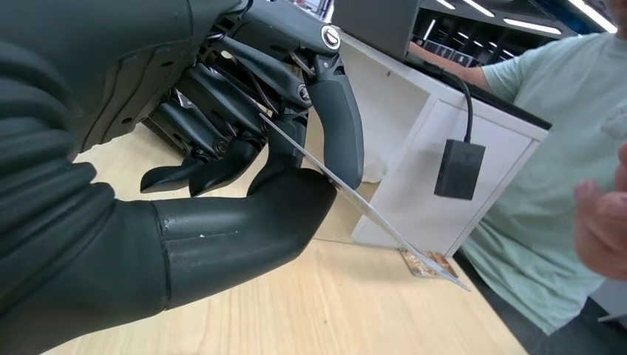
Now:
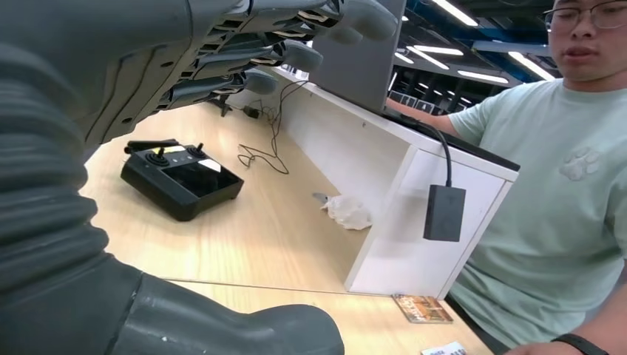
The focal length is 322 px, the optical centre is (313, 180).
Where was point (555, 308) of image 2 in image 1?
[570, 275]
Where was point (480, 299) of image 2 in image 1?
[493, 260]
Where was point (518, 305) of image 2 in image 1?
[533, 269]
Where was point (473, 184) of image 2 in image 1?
[495, 141]
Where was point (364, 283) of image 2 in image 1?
[371, 235]
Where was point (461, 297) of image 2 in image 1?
[474, 257]
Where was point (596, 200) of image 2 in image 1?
out of view
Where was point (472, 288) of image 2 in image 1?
[489, 249]
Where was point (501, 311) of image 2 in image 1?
[515, 273]
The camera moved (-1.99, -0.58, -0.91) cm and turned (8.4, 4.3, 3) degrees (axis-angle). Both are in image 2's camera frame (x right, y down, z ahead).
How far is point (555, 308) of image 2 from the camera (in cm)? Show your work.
Same point in image 1: (570, 275)
Lens distortion: small
Corrected for the turn = (570, 275) rotated by (-8.4, -4.3, -3) degrees = (550, 309)
Parallax in x = 550 - 555 = -5 px, too small to triangulate
Estimated depth ≈ 63.2 cm
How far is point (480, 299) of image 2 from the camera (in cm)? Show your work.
Same point in image 1: (493, 260)
Lens distortion: small
Corrected for the turn = (493, 260) rotated by (-8.4, -4.3, -3) degrees = (475, 299)
Parallax in x = 475 - 480 = -5 px, too small to triangulate
Estimated depth ≈ 66.6 cm
